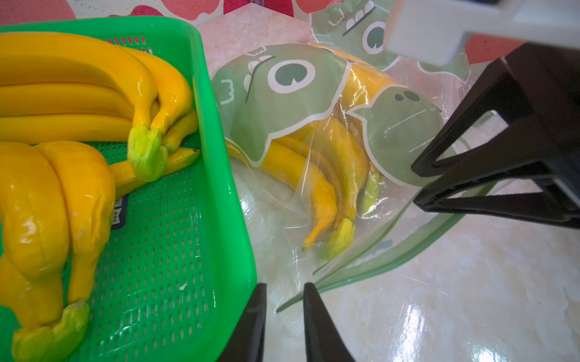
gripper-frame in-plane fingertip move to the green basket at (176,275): Left by 10.1 cm, then down by 6.9 cm.
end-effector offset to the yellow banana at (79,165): Left by 16.5 cm, then up by 2.4 cm, then forward by 8.6 cm.
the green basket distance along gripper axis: 6.4 cm.
